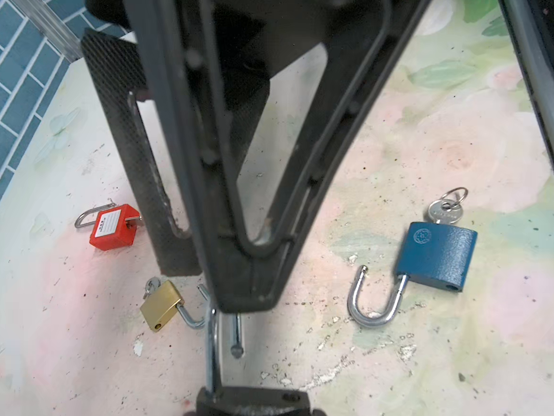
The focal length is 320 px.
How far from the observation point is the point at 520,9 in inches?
11.26

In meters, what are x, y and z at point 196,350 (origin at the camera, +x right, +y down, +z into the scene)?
(-0.065, 0.107, 0.242)

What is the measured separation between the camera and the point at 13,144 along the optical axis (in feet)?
1.903

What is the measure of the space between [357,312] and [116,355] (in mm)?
216

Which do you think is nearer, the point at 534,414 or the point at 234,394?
the point at 234,394

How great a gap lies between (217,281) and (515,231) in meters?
0.209

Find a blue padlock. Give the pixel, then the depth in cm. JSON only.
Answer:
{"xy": [436, 255], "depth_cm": 20.0}

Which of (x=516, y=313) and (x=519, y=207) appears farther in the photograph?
(x=519, y=207)

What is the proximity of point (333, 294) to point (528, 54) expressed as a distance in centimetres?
22.3

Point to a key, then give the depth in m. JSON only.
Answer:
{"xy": [446, 212], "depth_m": 0.220}

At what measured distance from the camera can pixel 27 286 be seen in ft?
1.218

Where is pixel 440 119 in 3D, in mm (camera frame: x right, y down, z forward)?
(125, -61, 266)

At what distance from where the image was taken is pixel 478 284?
0.197 m

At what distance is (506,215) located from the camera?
8.36 inches

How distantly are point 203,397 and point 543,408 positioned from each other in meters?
0.174

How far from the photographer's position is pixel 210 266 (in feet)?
0.213

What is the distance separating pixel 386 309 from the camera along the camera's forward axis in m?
0.208

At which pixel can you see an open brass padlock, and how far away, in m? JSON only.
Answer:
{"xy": [160, 307], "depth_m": 0.264}

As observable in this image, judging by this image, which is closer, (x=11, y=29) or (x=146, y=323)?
(x=146, y=323)

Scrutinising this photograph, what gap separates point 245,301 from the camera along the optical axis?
7.0cm
